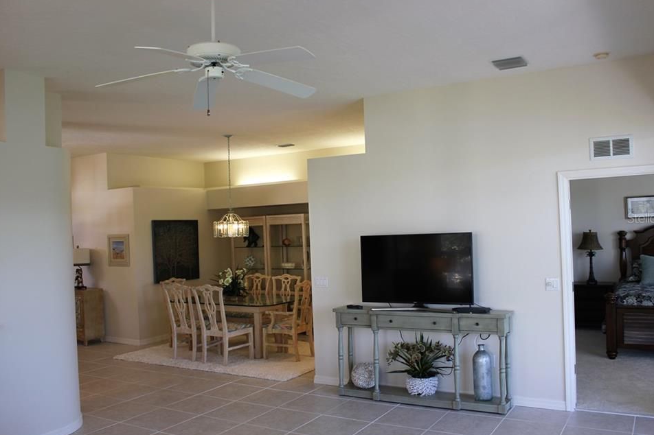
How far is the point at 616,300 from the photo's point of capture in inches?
264

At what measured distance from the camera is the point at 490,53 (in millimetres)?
4480

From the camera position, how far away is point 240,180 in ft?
33.2

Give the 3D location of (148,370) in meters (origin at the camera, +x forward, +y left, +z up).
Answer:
(7.09, 2.15, -1.84)

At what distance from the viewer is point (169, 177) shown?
9.87m

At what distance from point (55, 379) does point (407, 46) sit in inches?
150

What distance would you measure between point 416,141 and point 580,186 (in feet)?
14.7

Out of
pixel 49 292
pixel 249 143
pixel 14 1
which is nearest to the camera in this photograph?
pixel 14 1

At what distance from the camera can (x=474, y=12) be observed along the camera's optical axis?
11.9ft

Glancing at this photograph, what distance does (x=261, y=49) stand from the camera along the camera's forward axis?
13.7 ft

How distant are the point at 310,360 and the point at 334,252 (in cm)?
186

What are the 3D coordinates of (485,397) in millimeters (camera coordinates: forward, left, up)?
(5072, -1374, -1564)

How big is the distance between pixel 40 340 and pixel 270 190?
16.7ft

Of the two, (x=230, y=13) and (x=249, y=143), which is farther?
(x=249, y=143)

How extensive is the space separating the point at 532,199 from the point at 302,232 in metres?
4.75

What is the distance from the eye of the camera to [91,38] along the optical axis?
3.87m

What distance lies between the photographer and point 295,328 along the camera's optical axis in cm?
722

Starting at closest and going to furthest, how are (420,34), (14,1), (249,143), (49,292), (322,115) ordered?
1. (14,1)
2. (420,34)
3. (49,292)
4. (322,115)
5. (249,143)

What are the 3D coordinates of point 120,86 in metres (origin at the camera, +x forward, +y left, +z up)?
(5.09, 1.78, 1.13)

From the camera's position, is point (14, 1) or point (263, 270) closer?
point (14, 1)

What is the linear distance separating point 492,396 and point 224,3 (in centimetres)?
392

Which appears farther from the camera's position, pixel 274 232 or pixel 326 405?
pixel 274 232

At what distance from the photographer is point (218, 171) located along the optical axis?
10353 mm
